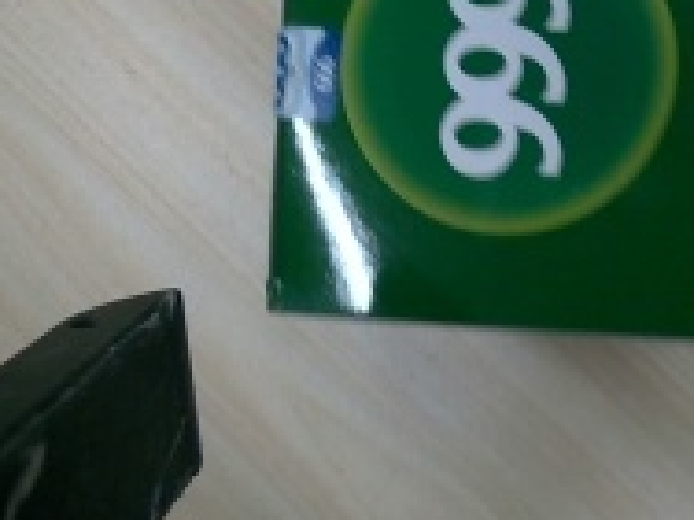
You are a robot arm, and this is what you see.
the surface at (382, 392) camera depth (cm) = 21.2
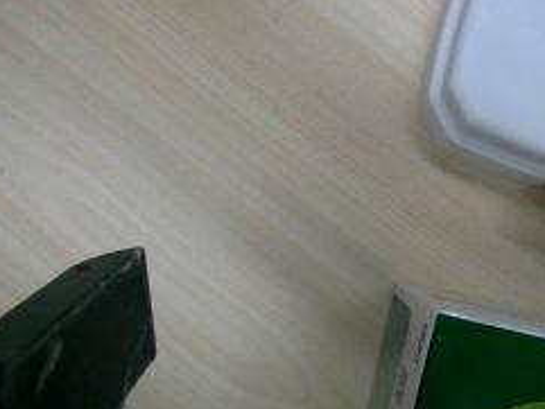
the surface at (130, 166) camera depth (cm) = 20.8
